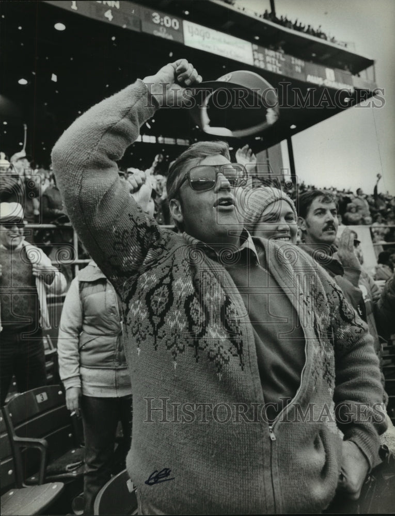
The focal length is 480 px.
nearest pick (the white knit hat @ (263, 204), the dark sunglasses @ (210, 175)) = dark sunglasses
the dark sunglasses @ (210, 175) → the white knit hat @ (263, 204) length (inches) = 8.5
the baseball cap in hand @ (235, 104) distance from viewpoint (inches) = 48.7
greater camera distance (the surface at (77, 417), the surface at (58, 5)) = surface at (77, 417)
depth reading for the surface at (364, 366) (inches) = 38.8
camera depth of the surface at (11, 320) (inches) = 48.1
